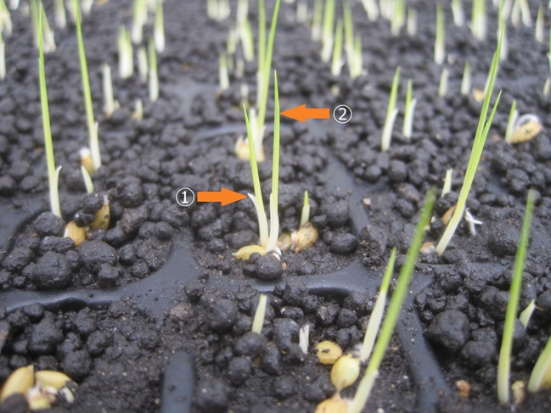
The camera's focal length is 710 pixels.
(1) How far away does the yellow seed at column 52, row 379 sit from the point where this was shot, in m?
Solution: 0.11 metres.
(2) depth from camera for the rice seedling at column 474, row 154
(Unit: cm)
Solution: 11 centimetres.
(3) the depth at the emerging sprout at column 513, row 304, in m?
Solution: 0.09 metres.
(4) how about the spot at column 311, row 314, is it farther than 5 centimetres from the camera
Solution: Yes.
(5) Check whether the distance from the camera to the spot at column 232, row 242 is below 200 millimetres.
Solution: Yes.
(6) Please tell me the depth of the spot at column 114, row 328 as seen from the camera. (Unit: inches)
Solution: 5 inches.
